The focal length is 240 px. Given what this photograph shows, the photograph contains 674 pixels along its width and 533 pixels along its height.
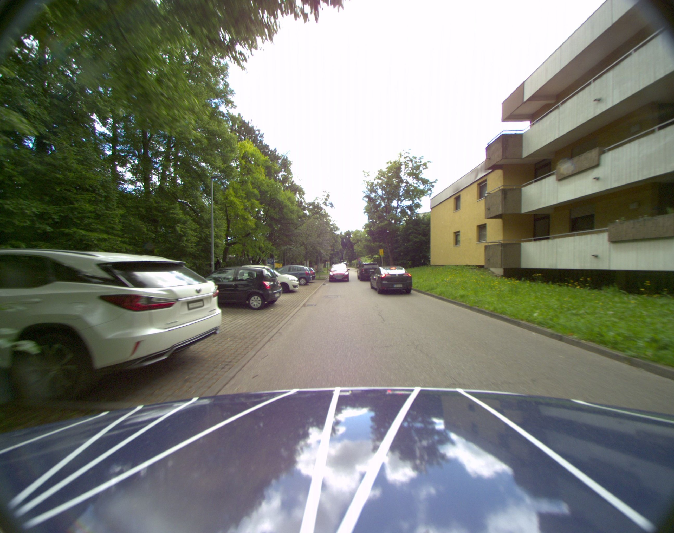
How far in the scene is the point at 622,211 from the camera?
29.0 feet

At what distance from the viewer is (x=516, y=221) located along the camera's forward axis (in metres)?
13.0

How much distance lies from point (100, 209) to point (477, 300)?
17.4 m

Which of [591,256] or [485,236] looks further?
[485,236]

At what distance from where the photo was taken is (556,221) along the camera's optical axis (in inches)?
455

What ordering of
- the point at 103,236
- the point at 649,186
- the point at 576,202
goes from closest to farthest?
the point at 649,186
the point at 576,202
the point at 103,236

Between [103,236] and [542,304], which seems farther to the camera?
[103,236]

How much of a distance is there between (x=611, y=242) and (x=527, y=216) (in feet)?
18.7

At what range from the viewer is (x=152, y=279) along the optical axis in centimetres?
331

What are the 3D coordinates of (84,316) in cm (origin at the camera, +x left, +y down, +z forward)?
(267, 49, 248)

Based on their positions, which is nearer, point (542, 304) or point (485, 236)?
point (542, 304)

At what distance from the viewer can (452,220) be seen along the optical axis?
19.1 meters

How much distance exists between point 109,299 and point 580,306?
32.8ft

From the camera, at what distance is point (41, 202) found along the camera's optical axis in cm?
960

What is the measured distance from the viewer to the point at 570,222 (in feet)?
35.7

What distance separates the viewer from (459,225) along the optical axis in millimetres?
17894

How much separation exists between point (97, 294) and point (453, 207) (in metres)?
20.7

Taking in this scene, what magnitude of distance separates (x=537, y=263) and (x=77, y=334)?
574 inches

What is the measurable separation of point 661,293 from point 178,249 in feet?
71.9

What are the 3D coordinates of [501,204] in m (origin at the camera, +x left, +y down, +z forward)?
(-8.17, -3.20, 11.84)

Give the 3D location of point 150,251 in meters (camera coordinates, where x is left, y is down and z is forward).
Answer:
(11.93, -1.12, 15.00)

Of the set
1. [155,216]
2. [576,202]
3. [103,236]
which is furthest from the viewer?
[155,216]

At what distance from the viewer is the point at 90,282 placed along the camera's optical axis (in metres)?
2.69
